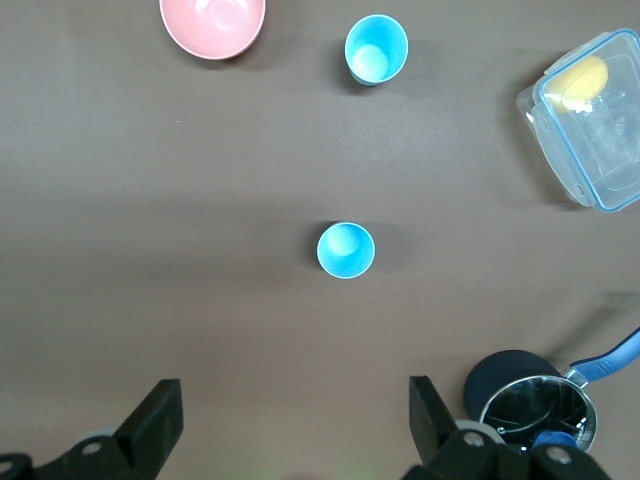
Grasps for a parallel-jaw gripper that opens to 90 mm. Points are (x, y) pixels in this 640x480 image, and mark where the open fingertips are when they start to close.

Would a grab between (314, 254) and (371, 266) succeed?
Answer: Yes

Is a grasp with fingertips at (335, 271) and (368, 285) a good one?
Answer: No

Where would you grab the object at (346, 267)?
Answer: [[315, 254], [376, 245]]

